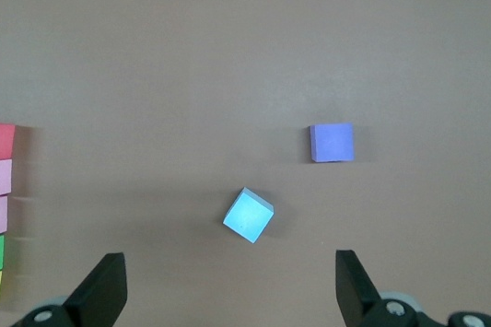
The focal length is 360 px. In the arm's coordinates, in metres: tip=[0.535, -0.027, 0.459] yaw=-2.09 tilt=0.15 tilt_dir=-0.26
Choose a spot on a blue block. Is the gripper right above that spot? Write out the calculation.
Blue block: at (249, 214)
Where the gripper would land: (256, 168)
Error right in the picture ≈ -0.012 m
Error up in the picture ≈ -0.068 m
Picture right, in the arm's axes = (cos(yaw), sin(yaw)) = (cos(-2.09), sin(-2.09)) = (-0.496, -0.868)
Picture up, in the arm's axes = (-sin(yaw), cos(yaw)) = (0.868, -0.496)
Move = error right × picture right + error up × picture up = -0.012 × (-0.496, -0.868) + (-0.068) × (0.868, -0.496) = (-0.053, 0.044) m
Goal = tip + move = (0.535, -0.027) + (-0.053, 0.044) = (0.482, 0.017) m
Length of the move = √((-0.053)² + 0.044²) = 0.069 m
Lined up (within 0.02 m)? 0.069 ≥ 0.02, so no
